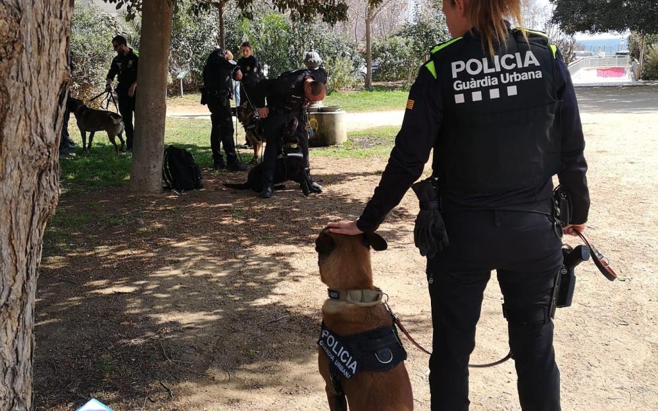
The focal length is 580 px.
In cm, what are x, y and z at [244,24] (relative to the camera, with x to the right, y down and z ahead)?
(-335, -716, 2302)

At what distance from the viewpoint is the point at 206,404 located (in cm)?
333

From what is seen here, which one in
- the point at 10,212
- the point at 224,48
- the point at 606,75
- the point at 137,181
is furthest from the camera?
the point at 606,75

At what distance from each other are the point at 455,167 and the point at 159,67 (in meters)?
6.30

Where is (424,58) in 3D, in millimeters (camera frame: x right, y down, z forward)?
(4454, -6904, 27234)

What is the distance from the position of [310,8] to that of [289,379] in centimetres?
695

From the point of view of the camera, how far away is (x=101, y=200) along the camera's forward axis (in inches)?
311

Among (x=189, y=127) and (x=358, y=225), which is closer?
(x=358, y=225)

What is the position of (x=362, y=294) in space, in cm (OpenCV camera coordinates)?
(16, 42, 271)

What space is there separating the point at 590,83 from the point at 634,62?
3.97 m

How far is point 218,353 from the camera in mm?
3867

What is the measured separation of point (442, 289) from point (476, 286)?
0.14 metres

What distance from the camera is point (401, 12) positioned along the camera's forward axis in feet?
132

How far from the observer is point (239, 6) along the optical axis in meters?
9.49

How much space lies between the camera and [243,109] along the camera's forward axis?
10203 mm

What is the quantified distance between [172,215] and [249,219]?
3.24ft

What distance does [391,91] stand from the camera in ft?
82.5

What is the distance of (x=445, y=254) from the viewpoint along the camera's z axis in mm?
2418

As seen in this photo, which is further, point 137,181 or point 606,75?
point 606,75

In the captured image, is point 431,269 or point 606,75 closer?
point 431,269

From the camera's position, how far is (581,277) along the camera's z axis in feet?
16.9

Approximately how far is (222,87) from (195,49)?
49.4 feet

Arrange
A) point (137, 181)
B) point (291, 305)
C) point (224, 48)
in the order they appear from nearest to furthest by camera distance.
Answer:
1. point (291, 305)
2. point (137, 181)
3. point (224, 48)
